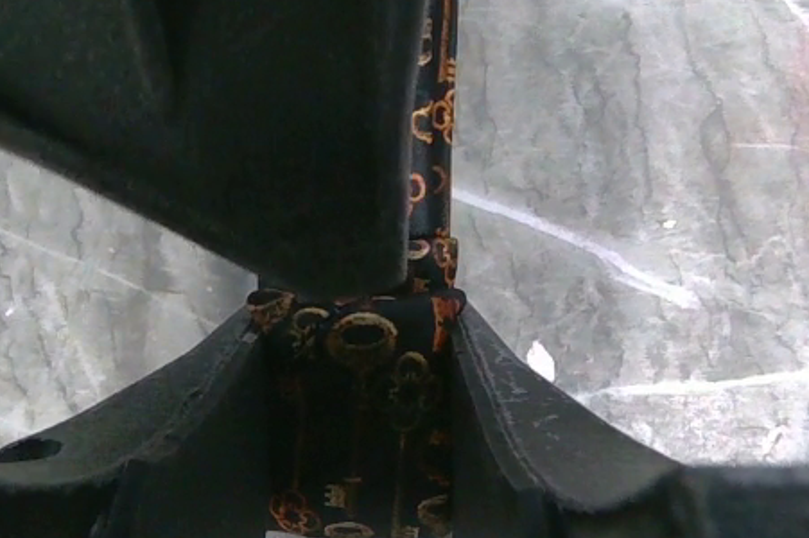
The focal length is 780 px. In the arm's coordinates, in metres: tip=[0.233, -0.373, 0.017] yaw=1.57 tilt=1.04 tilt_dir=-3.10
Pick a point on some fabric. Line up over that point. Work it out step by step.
Fabric: pixel (361, 415)
Where the gripper would land: (364, 312)
Offset right in the picture ≈ 0.002 m
Offset up in the picture ≈ -0.017 m
Picture right, in the arm's axes = (cos(yaw), sin(yaw)) = (cos(1.57), sin(1.57)) = (0.001, 1.000)
Picture up, in the arm's axes = (-sin(yaw), cos(yaw)) = (-1.000, 0.001)
Move = offset right · picture right + offset up · picture up = 0.002 · (0.001, 1.000) + (-0.017) · (-1.000, 0.001) = (0.017, 0.002) m
New position = tip + move = (0.233, -0.373) + (0.017, 0.002) = (0.250, -0.371) m
Distance to move = √(0.017² + 0.002²) = 0.017 m
Lined up already (within 0.02 m)? 0.017 < 0.02, so yes
